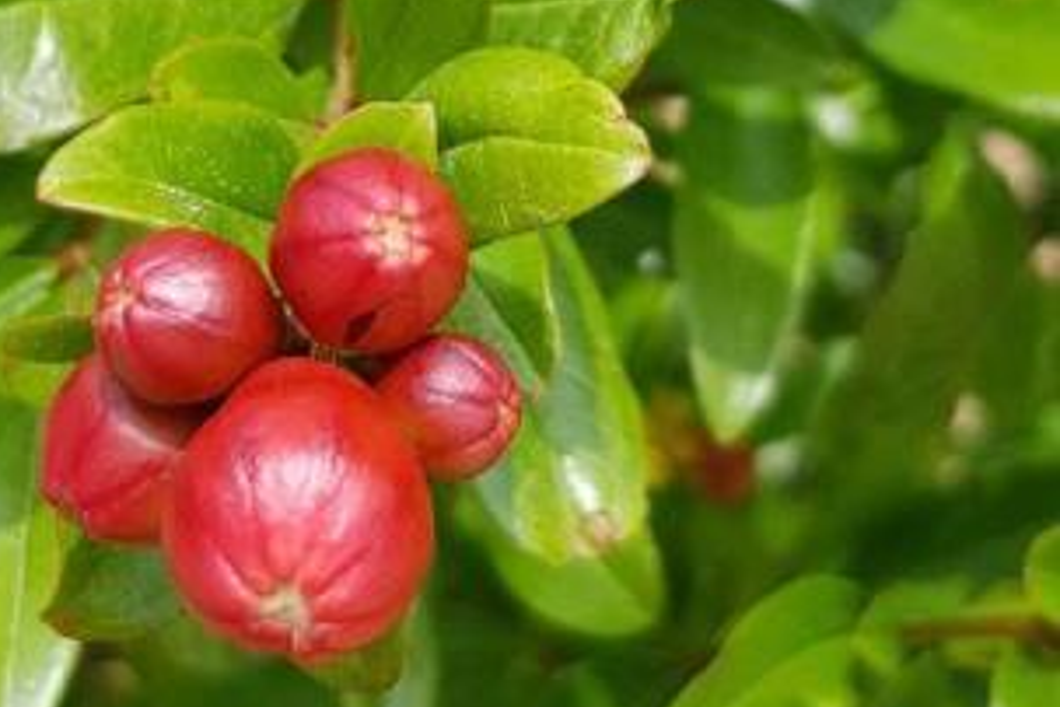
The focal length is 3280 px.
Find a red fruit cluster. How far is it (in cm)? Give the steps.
Position in the image: (285, 418)
Edge pixels: (183, 600), (421, 166)
Apparent size = √((421 − 183)² + (600 − 166)²) = 495 px
Real size ≈ 2.4 cm
Distance from the camera = focal length × real size / apparent size = 3280 × 2.4 / 495 = 15.9 cm
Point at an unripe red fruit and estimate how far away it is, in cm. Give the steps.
Position in the image: (299, 516)
Edge pixels: (295, 362), (302, 656)
Apparent size = √((302 − 295)² + (656 − 362)²) = 294 px
Real size ≈ 1.4 cm
Distance from the camera = focal length × real size / apparent size = 3280 × 1.4 / 294 = 15.6 cm
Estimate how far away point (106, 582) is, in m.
0.183
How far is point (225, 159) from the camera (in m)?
0.171
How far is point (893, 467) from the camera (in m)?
0.243
